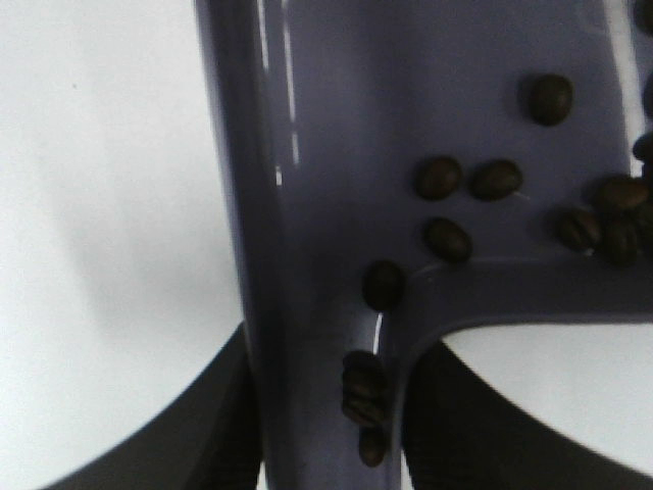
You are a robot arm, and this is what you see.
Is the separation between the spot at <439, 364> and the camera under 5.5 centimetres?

No.

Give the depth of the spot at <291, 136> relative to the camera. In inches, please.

5 inches.

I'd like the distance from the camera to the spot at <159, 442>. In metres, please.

0.07 metres.

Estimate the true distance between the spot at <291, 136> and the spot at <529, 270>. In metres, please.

0.06 metres.

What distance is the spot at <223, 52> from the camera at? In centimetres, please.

11 centimetres.

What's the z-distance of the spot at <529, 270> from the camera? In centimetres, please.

12 centimetres.

